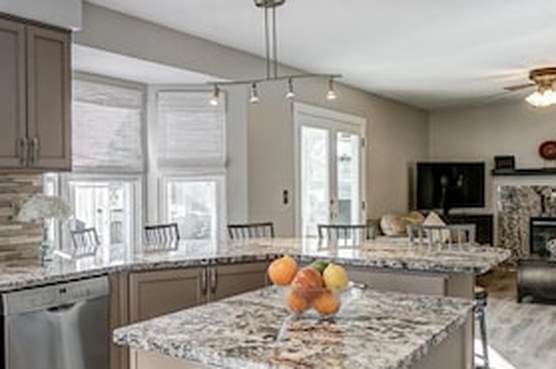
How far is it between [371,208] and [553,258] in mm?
2008

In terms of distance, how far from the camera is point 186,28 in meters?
4.58

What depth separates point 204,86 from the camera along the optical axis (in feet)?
16.6

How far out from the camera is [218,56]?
509 centimetres

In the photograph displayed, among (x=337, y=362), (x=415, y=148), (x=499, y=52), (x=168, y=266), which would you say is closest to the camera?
(x=337, y=362)

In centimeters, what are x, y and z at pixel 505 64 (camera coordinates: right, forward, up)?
(214, 655, 116)

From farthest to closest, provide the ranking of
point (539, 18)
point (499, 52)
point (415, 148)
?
1. point (415, 148)
2. point (499, 52)
3. point (539, 18)

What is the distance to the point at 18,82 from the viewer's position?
2.98 m

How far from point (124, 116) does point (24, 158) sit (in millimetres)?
1676

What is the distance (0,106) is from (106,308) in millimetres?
1134

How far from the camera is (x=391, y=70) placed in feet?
21.9

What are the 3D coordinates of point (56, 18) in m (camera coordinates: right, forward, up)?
(-1.17, 3.13, 0.87)

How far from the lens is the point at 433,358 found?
6.24ft

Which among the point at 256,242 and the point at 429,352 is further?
the point at 256,242

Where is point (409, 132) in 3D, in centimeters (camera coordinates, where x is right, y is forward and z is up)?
(185, 959, 75)

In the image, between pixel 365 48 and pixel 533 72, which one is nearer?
pixel 365 48

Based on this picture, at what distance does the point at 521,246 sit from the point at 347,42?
229 inches

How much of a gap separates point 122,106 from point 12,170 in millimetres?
1730

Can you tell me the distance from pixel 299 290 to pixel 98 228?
9.56 feet

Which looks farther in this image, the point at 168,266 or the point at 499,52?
the point at 499,52

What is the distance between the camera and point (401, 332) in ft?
5.85

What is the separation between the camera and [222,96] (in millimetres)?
5188

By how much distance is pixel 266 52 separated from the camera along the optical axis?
5.56m
